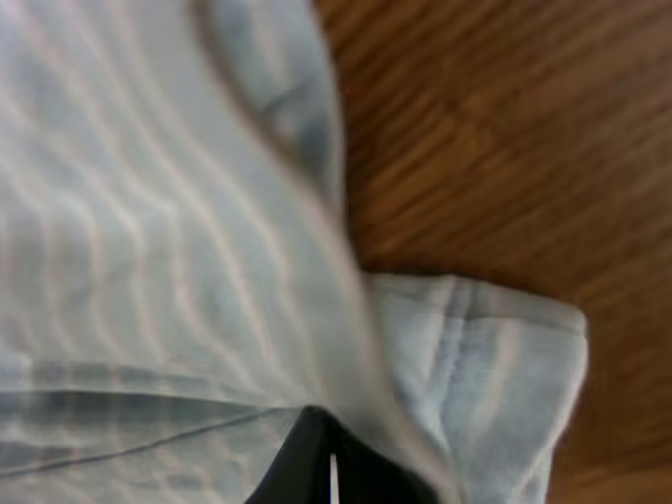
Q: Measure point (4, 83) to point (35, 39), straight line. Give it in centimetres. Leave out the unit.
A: 1.2
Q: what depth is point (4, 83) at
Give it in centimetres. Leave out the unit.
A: 8.3
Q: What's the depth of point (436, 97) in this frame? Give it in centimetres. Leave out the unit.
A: 6.9
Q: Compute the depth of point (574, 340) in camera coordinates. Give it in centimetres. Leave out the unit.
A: 8.0
